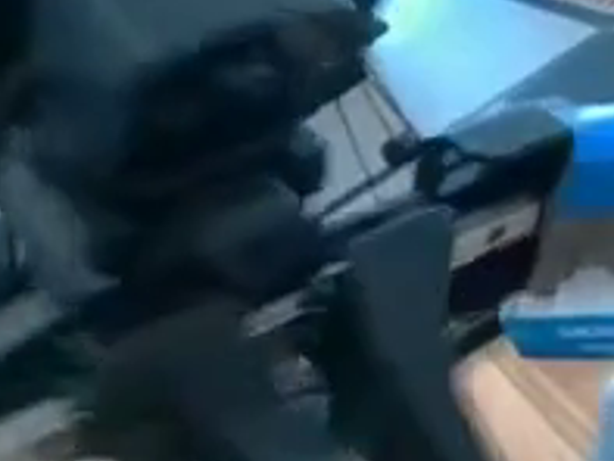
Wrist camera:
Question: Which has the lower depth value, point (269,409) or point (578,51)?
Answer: Point (269,409)

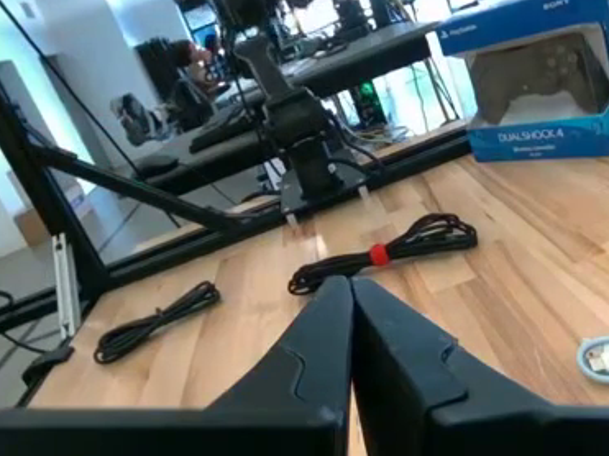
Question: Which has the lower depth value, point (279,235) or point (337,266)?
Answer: Point (337,266)

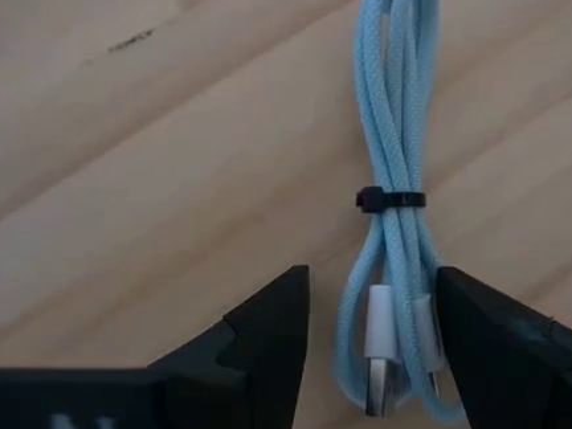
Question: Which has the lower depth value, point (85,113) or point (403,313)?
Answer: Point (403,313)

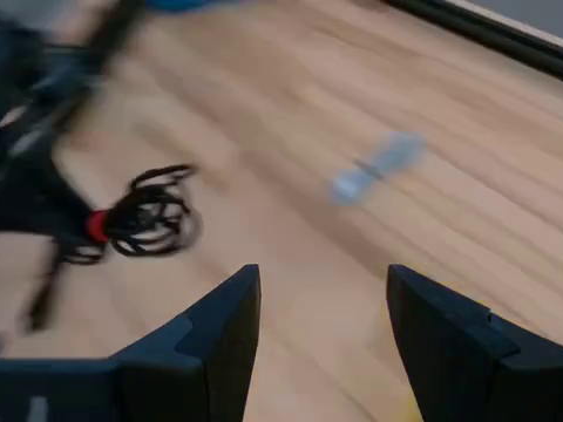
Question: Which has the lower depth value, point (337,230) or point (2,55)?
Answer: Point (2,55)

